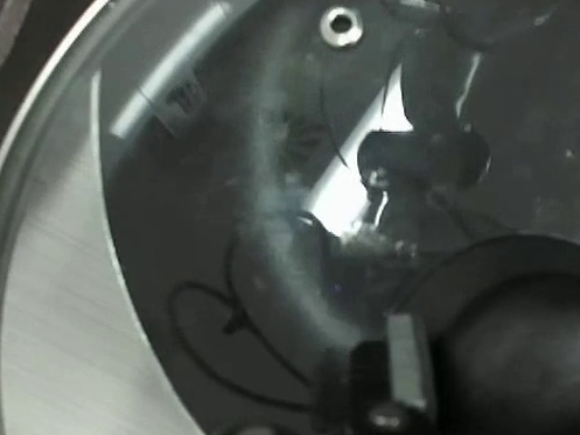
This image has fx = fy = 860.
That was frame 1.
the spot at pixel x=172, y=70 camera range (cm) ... 23
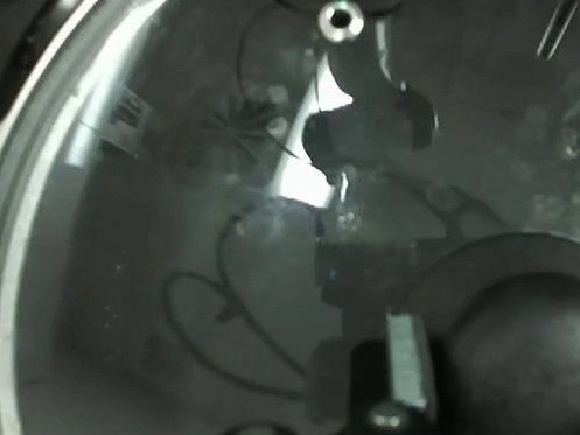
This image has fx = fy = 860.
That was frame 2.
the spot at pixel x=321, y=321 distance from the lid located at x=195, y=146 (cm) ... 5
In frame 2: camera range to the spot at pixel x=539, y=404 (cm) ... 15
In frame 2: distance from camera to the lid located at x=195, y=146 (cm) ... 22
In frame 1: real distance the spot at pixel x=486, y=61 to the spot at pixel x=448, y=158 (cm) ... 3
